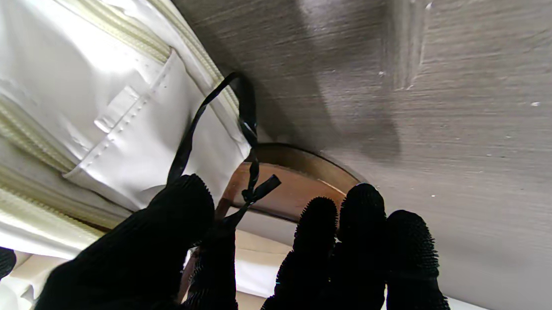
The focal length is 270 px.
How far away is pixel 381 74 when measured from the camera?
96mm

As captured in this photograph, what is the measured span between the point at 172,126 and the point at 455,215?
0.157 meters

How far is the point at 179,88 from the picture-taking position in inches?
4.71

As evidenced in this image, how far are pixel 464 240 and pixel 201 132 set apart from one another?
17.6cm

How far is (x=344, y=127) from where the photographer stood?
12.9 cm

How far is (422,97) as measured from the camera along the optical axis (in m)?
0.097

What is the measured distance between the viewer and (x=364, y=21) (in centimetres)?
8.3

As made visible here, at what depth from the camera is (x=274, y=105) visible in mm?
138

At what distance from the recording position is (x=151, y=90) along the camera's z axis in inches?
4.38

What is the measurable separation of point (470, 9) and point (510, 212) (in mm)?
109

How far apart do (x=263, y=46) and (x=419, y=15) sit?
0.178 ft

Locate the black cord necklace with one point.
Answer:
[245,127]

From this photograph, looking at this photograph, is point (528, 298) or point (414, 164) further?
point (528, 298)

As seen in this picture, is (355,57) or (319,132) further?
(319,132)

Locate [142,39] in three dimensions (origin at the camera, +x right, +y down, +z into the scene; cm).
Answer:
(-5.3, -4.5, 11.0)

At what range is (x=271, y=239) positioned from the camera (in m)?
0.478

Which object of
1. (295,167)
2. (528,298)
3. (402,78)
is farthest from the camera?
(528,298)

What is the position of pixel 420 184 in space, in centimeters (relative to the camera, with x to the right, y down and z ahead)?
(7.5, 1.6, 14.2)
